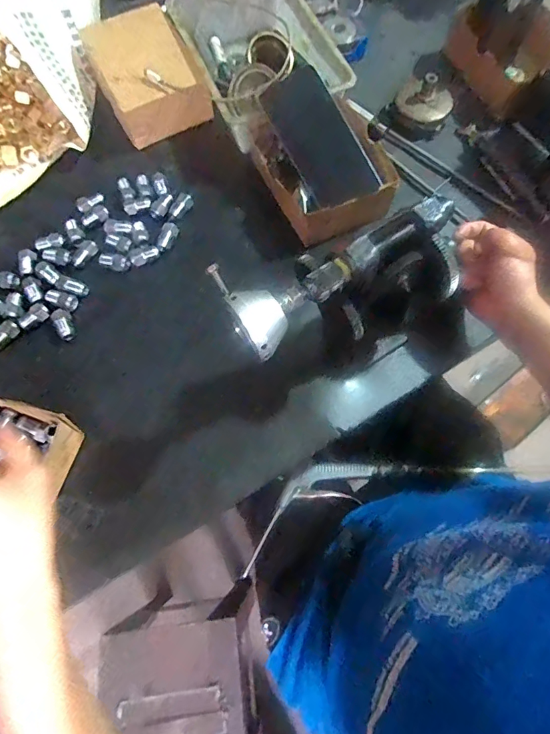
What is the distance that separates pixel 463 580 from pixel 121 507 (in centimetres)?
31.5

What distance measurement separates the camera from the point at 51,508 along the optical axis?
28.2cm

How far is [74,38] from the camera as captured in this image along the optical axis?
584mm

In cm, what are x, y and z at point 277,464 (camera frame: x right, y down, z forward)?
(0.2, 10.0, 44.3)

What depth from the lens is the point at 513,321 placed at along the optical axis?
16.61 inches

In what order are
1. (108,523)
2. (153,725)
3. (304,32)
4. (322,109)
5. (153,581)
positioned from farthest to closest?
(153,581), (304,32), (153,725), (322,109), (108,523)

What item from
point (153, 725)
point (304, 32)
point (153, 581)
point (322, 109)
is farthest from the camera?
point (153, 581)

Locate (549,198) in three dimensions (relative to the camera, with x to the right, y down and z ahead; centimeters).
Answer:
(33.6, -20.7, 52.8)

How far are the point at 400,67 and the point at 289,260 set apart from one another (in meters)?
0.386

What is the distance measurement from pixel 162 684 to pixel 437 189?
73.3 centimetres

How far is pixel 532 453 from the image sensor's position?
1002 millimetres

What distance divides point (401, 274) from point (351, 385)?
0.148 meters

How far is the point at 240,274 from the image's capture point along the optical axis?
50.2cm

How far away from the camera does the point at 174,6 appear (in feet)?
1.924

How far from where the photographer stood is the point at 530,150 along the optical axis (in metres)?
0.562

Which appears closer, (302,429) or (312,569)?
(302,429)

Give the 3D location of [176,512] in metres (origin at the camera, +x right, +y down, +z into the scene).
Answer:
(-0.098, 0.145, 0.429)

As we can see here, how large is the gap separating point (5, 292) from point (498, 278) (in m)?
0.537

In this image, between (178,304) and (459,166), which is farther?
(459,166)

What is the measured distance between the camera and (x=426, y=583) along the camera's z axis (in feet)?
0.927

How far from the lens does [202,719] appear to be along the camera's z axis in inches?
21.21

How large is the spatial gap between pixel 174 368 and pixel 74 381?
10.7 cm

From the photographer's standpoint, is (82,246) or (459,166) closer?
(82,246)
